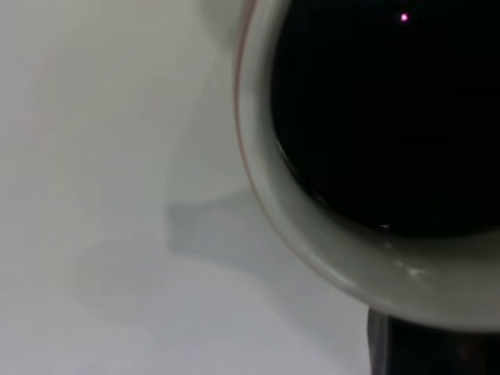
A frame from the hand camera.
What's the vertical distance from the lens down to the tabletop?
6.6 inches
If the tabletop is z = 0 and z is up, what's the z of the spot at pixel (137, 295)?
0.0 inches
